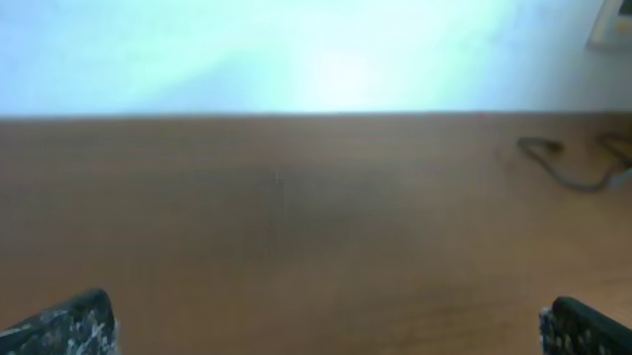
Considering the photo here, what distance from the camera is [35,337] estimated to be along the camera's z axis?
73mm

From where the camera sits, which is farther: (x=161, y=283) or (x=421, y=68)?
(x=421, y=68)

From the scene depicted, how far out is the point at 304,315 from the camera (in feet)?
1.115

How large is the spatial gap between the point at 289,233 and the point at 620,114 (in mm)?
855

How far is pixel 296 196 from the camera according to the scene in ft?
1.578

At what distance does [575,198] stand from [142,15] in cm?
57.9

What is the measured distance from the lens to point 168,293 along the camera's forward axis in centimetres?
34.3

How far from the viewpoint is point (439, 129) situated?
2.288 feet

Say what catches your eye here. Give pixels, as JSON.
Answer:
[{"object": "cables", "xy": [588, 186]}]

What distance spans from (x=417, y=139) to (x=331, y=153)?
152 millimetres

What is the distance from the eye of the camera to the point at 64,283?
0.338m

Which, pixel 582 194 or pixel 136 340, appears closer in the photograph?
pixel 136 340

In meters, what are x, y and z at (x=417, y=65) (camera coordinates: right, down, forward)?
(0.161, -0.177, 0.698)

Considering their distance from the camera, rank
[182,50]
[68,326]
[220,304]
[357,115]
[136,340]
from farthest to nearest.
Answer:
[357,115] → [182,50] → [220,304] → [136,340] → [68,326]

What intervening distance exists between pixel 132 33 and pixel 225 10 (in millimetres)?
114

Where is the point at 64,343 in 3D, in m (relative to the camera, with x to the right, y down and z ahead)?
(-0.043, 0.028, 0.080)

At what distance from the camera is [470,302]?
37.2 cm

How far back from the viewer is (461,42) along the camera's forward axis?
70.4cm
